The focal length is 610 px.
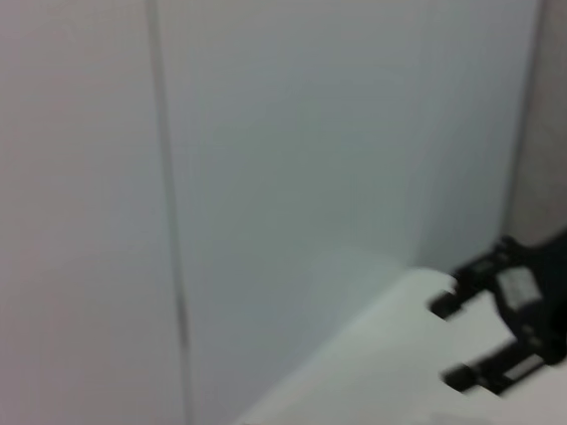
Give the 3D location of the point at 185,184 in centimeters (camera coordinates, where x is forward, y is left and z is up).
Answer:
(45.7, 7.4, 2.1)

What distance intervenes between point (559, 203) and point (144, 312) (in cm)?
89.4

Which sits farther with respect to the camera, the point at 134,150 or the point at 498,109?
the point at 498,109

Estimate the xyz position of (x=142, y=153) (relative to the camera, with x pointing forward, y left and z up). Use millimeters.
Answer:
(416, 96, 40)

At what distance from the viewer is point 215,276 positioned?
1.687ft

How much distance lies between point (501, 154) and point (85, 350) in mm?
837

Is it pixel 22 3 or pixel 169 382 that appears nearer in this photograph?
pixel 22 3

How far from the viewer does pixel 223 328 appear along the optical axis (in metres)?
0.542

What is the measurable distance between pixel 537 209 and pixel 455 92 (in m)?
0.421

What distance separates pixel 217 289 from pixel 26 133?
227 mm

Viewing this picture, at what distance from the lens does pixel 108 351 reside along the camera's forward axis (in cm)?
43.6

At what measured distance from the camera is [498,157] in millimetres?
1047

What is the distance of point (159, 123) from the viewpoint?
422 millimetres

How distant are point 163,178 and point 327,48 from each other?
217mm

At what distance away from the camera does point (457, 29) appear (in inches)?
30.66

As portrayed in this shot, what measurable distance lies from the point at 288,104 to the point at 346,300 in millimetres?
288

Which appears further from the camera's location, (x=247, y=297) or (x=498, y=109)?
(x=498, y=109)

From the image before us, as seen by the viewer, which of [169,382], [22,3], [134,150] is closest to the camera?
[22,3]

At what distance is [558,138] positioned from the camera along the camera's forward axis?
3.555 ft

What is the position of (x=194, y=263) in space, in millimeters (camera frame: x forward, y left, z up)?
(488, 72, -41)

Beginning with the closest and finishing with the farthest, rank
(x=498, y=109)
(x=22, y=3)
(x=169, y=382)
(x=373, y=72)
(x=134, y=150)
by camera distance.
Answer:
(x=22, y=3)
(x=134, y=150)
(x=169, y=382)
(x=373, y=72)
(x=498, y=109)

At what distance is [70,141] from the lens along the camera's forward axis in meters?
0.368

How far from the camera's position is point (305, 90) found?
0.552m
